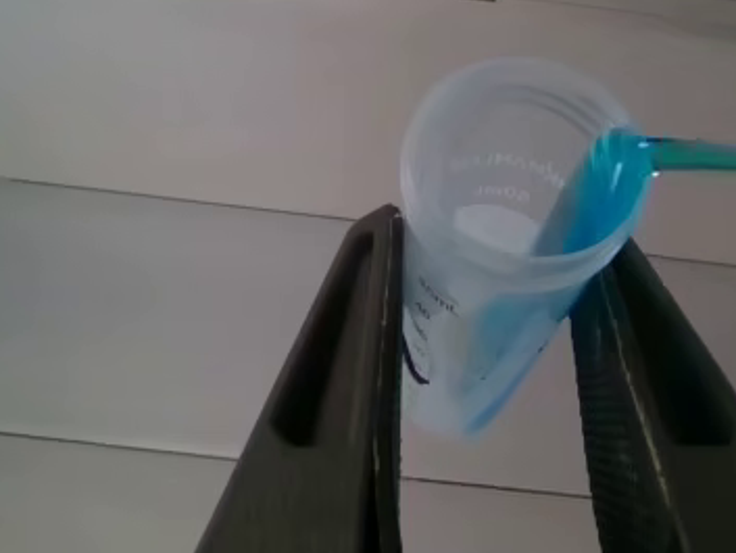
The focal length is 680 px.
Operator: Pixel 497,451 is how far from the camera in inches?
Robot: Roughly 41.8 in.
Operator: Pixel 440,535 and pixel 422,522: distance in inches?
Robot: That's roughly 1.4 in.
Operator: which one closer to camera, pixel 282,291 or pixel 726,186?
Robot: pixel 726,186
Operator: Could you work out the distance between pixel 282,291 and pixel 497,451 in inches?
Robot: Straight line: 16.7 in.
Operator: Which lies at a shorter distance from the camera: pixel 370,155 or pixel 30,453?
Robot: Pixel 370,155, I think.
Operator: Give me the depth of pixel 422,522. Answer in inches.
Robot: Around 42.1 in.
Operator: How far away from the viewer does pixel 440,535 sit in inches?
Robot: Close to 42.0 in.
